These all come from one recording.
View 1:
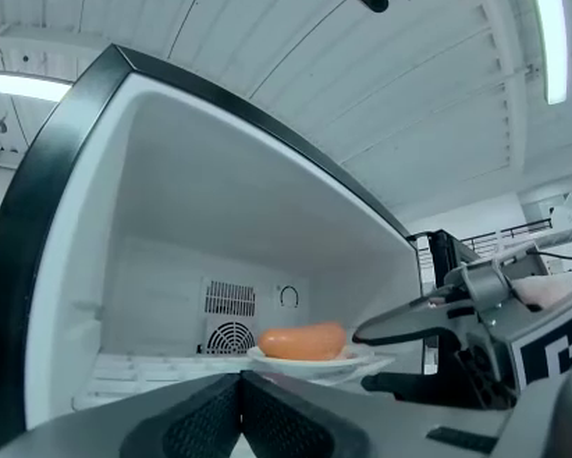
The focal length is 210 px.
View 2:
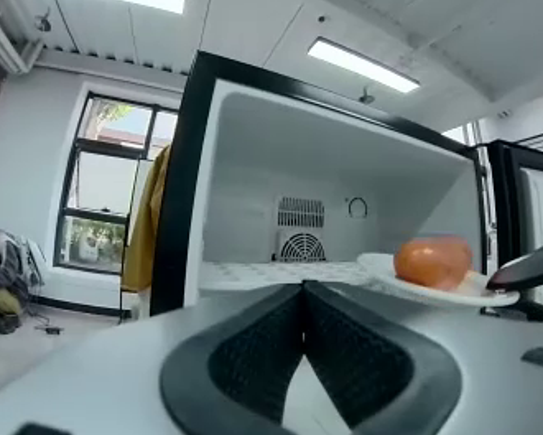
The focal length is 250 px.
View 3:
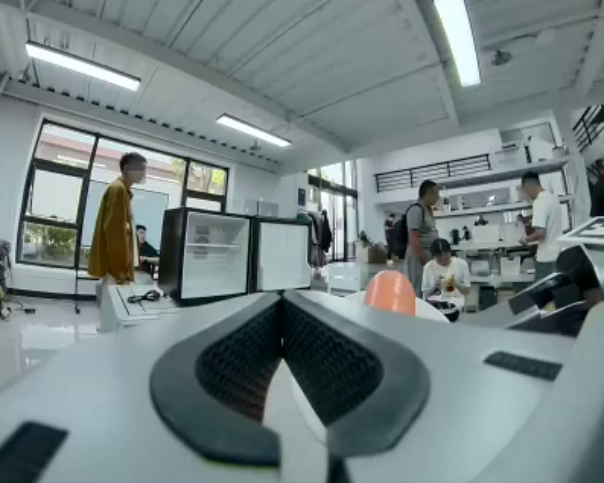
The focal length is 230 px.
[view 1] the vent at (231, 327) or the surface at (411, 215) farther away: the surface at (411, 215)
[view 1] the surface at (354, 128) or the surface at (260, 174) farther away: the surface at (354, 128)
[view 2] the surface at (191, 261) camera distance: 7 inches
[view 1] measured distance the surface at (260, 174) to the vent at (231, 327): 9 inches
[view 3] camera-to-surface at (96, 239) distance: 50 inches
